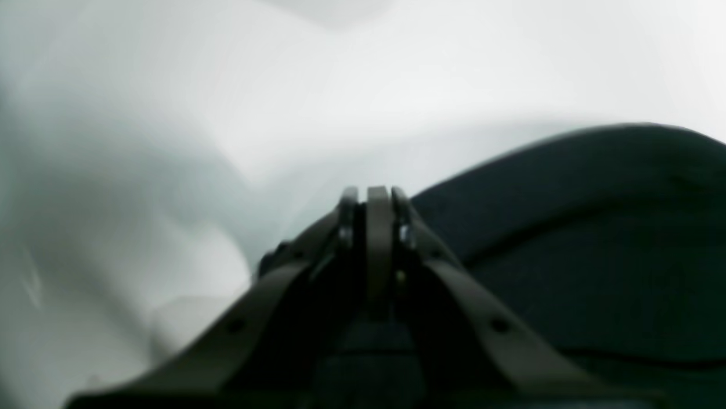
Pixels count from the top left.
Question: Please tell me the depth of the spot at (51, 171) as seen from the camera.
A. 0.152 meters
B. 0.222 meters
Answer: B

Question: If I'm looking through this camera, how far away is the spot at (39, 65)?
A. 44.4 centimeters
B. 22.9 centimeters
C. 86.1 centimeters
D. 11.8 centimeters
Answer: B

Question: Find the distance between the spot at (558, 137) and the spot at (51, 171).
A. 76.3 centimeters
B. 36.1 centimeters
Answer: B

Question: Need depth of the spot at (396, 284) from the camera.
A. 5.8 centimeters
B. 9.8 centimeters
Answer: B

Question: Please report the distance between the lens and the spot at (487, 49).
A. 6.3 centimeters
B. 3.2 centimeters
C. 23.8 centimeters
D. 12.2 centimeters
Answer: C

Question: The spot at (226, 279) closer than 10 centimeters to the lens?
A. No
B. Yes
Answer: A

